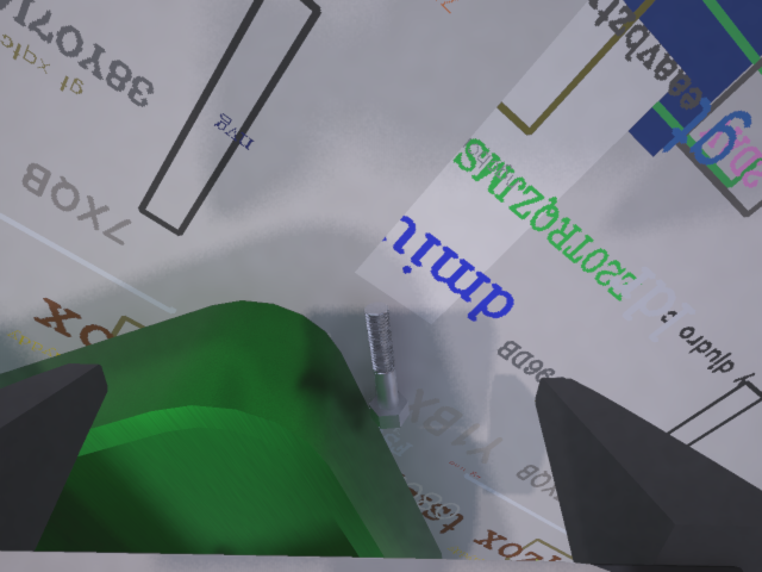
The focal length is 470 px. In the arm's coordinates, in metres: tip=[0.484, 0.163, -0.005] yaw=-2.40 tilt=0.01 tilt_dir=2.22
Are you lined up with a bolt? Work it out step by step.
Bolt: at (383, 368)
Going straight down, the gripper lands at: (337, 288)
Gap right in the picture ≈ 0.016 m
Gap up in the picture ≈ -0.025 m
Picture right, in the arm's axes = (cos(yaw), sin(yaw)) = (cos(-2.40), sin(-2.40)) = (-0.737, -0.675)
Picture up, in the arm's axes = (-sin(yaw), cos(yaw)) = (0.675, -0.737)
Move = gap right × picture right + gap up × picture up = 0.016 × (-0.737, -0.675) + (-0.025) × (0.675, -0.737) = (-0.029, 0.008) m
Target = tip + move = (0.484, 0.163) + (-0.029, 0.008) = (0.455, 0.171) m
Length of the move = √((-0.029)² + 0.008²) = 0.030 m
Lined up (within 0.02 m)? 0.030 ≥ 0.02, so no
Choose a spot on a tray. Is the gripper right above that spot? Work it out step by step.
Tray: at (230, 472)
Going straight down, the gripper lands at: (337, 288)
Gap right in the picture ≈ -0.045 m
Gap up in the picture ≈ -0.088 m
Picture right, in the arm's axes = (cos(yaw), sin(yaw)) = (cos(-2.40), sin(-2.40)) = (-0.737, -0.675)
Picture up, in the arm's axes = (-sin(yaw), cos(yaw)) = (0.675, -0.737)
Move = gap right × picture right + gap up × picture up = -0.045 × (-0.737, -0.675) + (-0.088) × (0.675, -0.737) = (-0.026, 0.095) m
Target = tip + move = (0.484, 0.163) + (-0.026, 0.095) = (0.458, 0.258) m
Length of the move = √((-0.026)² + 0.095²) = 0.098 m
Lined up (within 0.02 m)? 0.098 ≥ 0.02, so no
